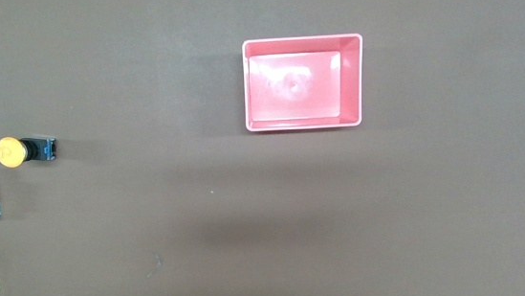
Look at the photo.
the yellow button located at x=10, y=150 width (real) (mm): 39
